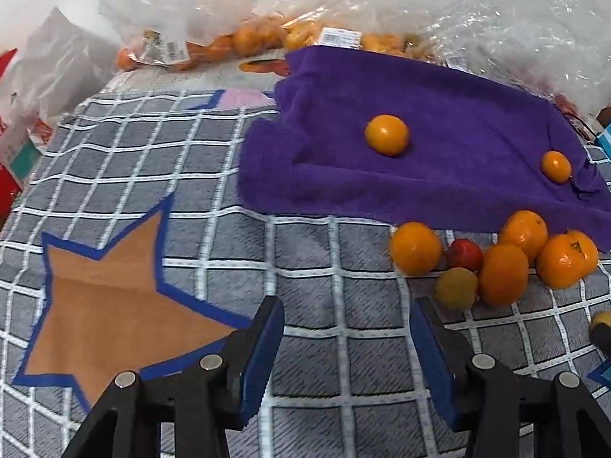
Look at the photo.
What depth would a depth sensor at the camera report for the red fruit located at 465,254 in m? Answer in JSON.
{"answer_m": 0.184}

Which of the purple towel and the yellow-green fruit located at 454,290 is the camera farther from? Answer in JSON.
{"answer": "purple towel"}

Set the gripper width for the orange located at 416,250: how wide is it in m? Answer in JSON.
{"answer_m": 0.033}

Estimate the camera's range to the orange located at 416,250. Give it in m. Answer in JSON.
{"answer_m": 0.177}

